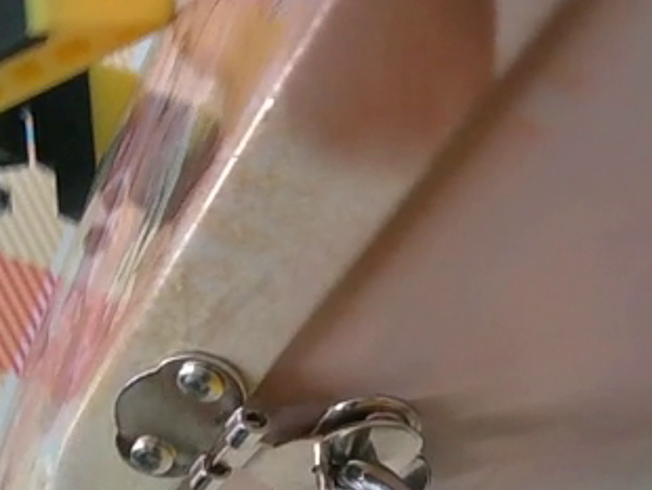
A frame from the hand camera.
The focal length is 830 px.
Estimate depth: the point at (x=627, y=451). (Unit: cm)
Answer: It's 10.0 cm away.
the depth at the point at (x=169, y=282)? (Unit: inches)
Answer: The depth is 3.0 in.
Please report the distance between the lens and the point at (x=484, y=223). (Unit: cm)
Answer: I'd estimate 7.3 cm.
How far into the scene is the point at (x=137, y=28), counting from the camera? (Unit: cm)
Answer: Around 21.4 cm.
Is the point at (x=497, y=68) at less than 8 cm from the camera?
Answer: yes
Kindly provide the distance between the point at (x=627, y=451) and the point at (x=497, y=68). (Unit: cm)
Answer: Close to 6.1 cm.
